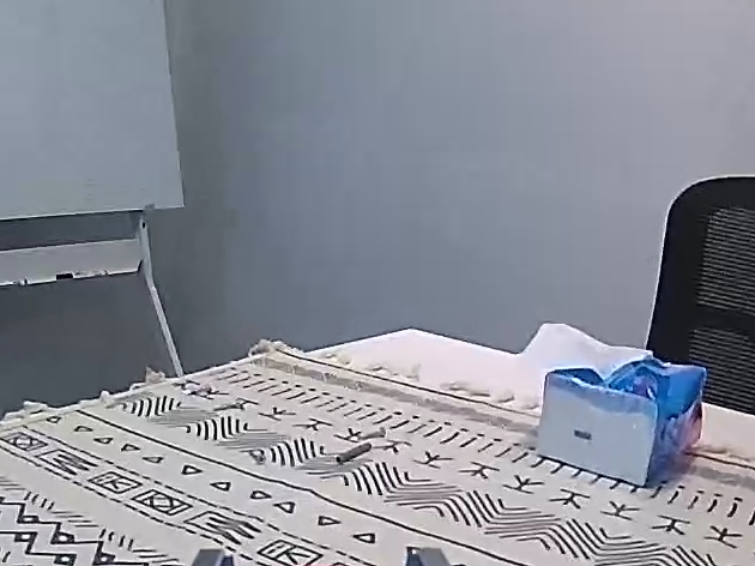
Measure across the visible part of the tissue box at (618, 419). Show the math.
True span ≈ 9.2 cm
Edge pixels: (609, 475), (629, 362)
Span in the image = sqrt((629 - 609)^2 + (475 - 362)^2) = 115 px
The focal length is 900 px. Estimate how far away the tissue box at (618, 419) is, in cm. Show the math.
Depth = focal length * true span / span in the image = 900 * 9.2 / 115 = 72.0 cm
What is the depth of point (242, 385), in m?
0.869
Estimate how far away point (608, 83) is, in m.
1.672
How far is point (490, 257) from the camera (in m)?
1.905
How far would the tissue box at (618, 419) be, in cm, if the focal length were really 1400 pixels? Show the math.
Depth = focal length * true span / span in the image = 1400 * 9.2 / 115 = 112.0 cm
